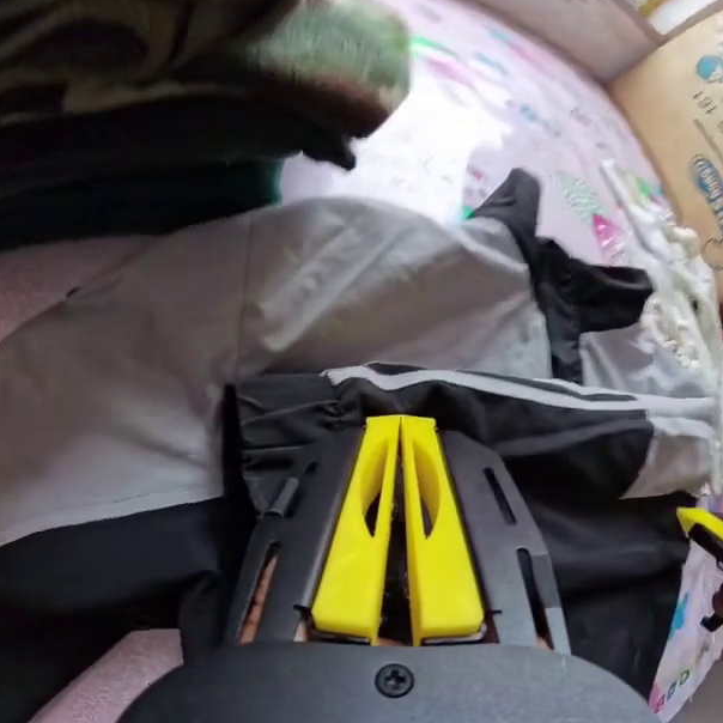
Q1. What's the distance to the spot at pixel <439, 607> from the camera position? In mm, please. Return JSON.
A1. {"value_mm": 54}

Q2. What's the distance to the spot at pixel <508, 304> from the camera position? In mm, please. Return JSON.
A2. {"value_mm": 260}

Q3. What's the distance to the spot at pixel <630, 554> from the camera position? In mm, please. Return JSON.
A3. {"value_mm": 242}

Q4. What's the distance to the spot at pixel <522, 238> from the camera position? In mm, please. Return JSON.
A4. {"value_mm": 263}

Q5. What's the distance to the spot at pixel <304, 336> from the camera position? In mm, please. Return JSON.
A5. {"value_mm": 190}

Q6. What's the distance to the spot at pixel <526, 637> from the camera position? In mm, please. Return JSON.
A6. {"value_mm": 45}

